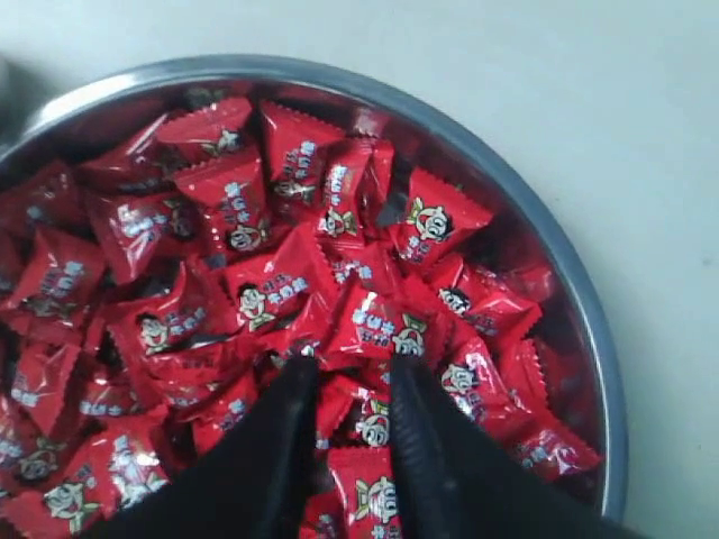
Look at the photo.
so is the candy at (443, 218) left of the tool tip or what
True or false?
Answer:
False
By how much should the gripper move forward to bring its tips level with the candy at (443, 218)? Answer in a sentence.
Answer:
Ignoring sideways offset, the candy at (443, 218) is ahead of the fingertips along the tool axis by 7.2 cm.
To aim at the wide shallow steel bowl at (93, 117), where should the TCP go, across and up or down? Answer in a sentence.
Answer:
Aiming the tool tip at the wide shallow steel bowl at (93, 117) without moving forward requires 8.1 cm to the left and 4.9 cm up.
I want to point straight at the candy at (443, 218). In my camera view, up or down? Answer in a sentence.
Answer:
From the wrist cam's viewpoint, getting the tool on the candy at (443, 218) means going up.
What is the forward (approach-axis) distance from the jaw tips to the wide shallow steel bowl at (93, 117)? Answer in a sentence.
Answer:
For the fingertips to be even with the wide shallow steel bowl at (93, 117), the arm must advance 7.6 cm.
